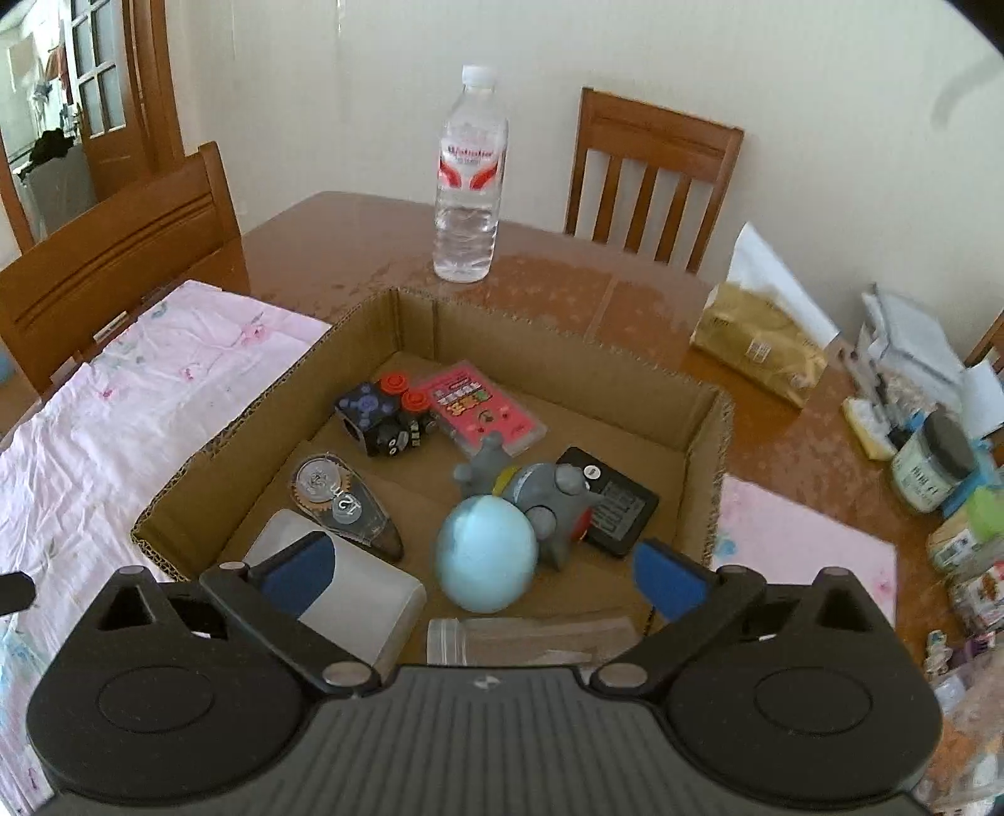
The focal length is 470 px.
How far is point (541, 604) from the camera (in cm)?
23.6
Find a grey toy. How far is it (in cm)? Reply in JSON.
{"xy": [552, 497], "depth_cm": 23.1}
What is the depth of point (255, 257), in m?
0.497
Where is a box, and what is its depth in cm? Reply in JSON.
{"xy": [660, 426], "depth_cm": 31.2}
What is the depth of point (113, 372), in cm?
34.9
